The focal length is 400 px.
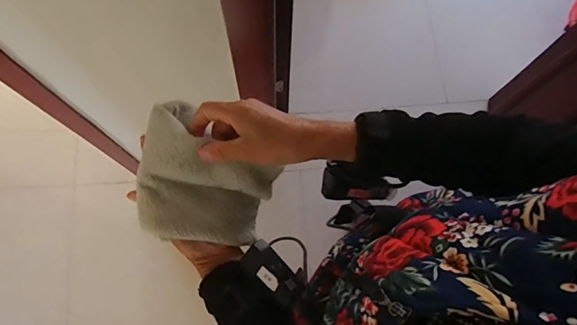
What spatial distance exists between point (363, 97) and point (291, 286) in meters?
1.914

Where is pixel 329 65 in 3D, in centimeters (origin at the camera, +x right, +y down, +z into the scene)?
(22.3, -53.2, 221.2)

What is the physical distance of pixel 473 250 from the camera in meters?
0.244

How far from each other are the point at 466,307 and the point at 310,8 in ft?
6.713

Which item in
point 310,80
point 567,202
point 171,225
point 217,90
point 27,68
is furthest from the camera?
point 310,80

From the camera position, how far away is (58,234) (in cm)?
137.1

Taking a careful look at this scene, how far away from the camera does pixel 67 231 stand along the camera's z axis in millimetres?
1369

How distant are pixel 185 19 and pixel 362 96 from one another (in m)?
1.721

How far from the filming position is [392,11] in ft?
6.400

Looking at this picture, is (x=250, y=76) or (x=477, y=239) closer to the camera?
(x=477, y=239)

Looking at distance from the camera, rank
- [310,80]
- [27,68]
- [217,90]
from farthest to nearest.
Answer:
[310,80] > [217,90] > [27,68]

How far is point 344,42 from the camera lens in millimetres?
2133

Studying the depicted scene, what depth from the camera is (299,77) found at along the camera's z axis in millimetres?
2266

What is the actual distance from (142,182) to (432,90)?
1852mm

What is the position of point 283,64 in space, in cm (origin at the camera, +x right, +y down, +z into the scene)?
(-1.5, -26.3, 108.5)

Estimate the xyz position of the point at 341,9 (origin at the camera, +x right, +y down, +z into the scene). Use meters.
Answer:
(0.267, -0.768, 2.037)

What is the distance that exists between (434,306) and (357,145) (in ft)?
0.629

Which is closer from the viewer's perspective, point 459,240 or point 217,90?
point 459,240

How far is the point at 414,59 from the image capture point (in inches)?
77.98

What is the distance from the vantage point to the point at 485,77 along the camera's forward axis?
6.072 feet

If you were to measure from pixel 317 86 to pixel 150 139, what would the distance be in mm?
1927

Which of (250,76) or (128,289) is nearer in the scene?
(250,76)

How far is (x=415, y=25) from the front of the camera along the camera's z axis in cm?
189.8
